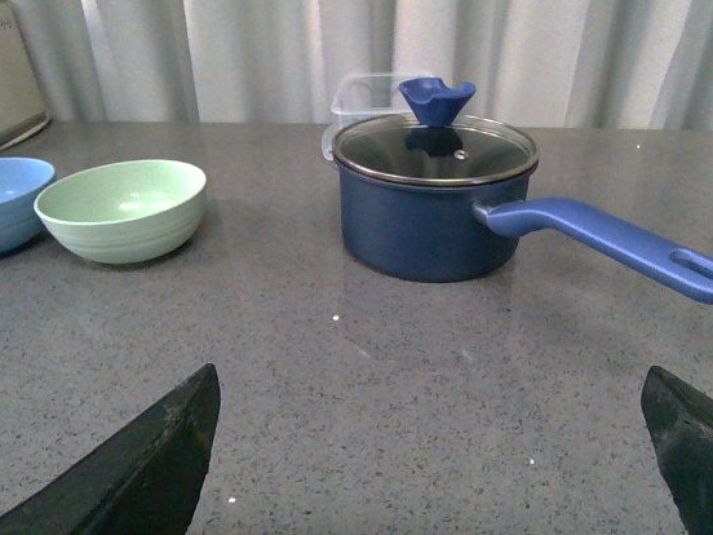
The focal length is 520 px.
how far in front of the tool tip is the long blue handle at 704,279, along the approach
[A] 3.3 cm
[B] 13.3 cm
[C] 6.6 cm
B
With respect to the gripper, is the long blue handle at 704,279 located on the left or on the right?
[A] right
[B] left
A
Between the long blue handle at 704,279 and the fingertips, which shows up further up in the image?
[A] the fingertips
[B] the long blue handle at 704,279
B
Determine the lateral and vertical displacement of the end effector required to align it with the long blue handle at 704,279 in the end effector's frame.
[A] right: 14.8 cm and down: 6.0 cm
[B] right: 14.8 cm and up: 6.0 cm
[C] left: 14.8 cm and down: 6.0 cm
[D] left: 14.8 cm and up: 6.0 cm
A
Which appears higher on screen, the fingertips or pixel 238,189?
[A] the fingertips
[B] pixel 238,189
B
